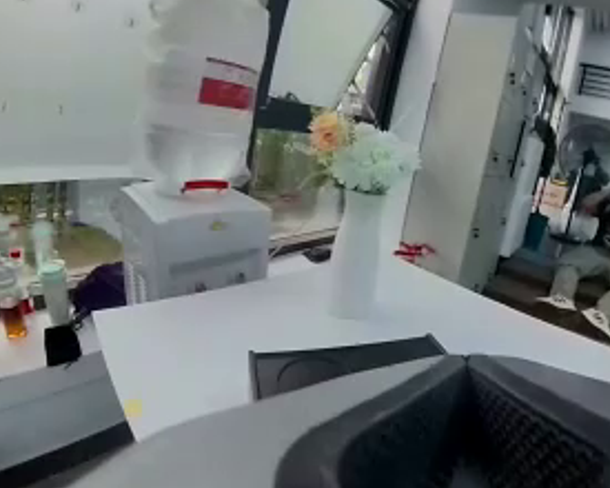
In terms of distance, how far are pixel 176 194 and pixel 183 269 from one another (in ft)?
0.567

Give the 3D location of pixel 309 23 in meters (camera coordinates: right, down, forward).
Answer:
(-0.057, -1.089, 1.541)

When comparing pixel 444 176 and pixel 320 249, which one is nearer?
pixel 444 176

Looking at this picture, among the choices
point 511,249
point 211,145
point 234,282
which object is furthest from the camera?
point 511,249

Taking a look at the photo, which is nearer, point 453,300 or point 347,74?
point 453,300

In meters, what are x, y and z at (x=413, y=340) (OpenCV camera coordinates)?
(0.142, 0.139, 0.454)

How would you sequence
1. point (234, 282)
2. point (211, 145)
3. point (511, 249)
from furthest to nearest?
point (511, 249), point (234, 282), point (211, 145)

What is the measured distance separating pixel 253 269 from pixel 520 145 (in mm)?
1930

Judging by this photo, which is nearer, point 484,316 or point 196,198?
point 484,316

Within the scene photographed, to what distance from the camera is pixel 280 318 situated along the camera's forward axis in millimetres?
634

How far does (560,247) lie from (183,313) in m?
3.410

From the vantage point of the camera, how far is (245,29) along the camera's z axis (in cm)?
72.8

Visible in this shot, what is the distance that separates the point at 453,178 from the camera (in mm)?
1694

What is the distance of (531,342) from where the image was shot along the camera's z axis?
55.3cm

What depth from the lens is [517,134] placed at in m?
1.773

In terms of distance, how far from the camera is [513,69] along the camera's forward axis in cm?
141.9

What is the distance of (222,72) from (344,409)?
0.794m

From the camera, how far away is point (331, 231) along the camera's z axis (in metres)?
2.281

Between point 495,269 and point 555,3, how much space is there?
2476mm

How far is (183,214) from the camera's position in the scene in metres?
0.778

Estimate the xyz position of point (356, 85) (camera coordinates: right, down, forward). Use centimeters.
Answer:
(26.8, -100.6, 201.8)

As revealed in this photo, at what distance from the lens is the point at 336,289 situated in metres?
0.635

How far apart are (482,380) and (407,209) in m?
1.954
